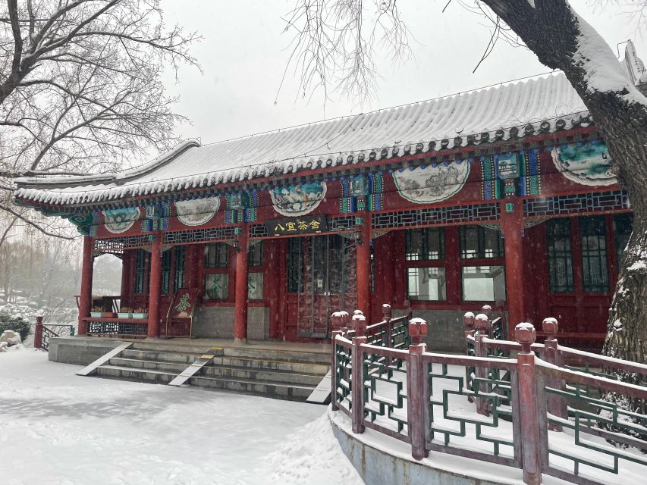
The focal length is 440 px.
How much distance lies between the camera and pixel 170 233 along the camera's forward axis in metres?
10.3

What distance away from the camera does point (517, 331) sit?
2.99 metres

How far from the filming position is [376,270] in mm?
8906

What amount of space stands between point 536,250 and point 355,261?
136 inches

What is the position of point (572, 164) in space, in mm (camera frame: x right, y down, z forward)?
(3568, -1126, 6363)

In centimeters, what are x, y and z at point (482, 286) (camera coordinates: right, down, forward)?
(293, 82, 817)

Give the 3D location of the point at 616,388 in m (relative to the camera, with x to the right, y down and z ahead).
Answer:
(1.77, 0.88, 2.68)

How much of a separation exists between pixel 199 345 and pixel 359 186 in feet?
14.8

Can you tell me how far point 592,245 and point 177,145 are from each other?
1166 cm

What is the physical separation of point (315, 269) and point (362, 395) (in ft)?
19.0

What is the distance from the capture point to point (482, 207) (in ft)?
23.5

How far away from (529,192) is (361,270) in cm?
302

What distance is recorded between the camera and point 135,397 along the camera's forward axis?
22.4 feet

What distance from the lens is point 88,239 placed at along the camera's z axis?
1130 cm

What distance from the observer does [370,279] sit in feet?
27.9

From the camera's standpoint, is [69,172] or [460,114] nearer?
[460,114]

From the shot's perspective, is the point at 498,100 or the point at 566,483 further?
the point at 498,100

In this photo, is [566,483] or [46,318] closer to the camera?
[566,483]

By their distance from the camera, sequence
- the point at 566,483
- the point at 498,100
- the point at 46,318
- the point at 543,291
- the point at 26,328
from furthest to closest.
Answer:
the point at 46,318 > the point at 26,328 > the point at 498,100 > the point at 543,291 > the point at 566,483

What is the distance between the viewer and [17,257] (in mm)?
32500

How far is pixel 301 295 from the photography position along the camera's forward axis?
384 inches

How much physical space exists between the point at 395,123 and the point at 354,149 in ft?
7.72

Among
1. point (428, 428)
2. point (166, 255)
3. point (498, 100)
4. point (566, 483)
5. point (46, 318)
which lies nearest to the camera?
point (566, 483)
